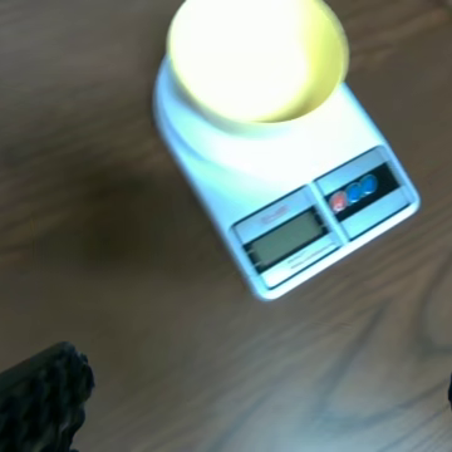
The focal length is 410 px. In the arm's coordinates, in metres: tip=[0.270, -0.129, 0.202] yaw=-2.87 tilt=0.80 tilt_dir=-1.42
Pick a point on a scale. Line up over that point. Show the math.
Scale: pixel (303, 232)
Going straight down, the gripper lands at: (233, 369)
Gap right in the picture ≈ 0.046 m
Gap up in the picture ≈ 0.097 m
Picture right, in the arm's axes = (cos(yaw), sin(yaw)) = (cos(-2.87), sin(-2.87)) = (-0.963, -0.268)
Picture up, in the arm's axes = (-sin(yaw), cos(yaw)) = (0.268, -0.963)
Move = gap right × picture right + gap up × picture up = 0.046 × (-0.963, -0.268) + 0.097 × (0.268, -0.963) = (-0.018, -0.106) m
New position = tip + move = (0.270, -0.129) + (-0.018, -0.106) = (0.252, -0.235) m
Distance to move = √((-0.018)² + (-0.106)²) = 0.108 m
Already lined up (within 0.02 m)? 0.108 ≥ 0.02, so no
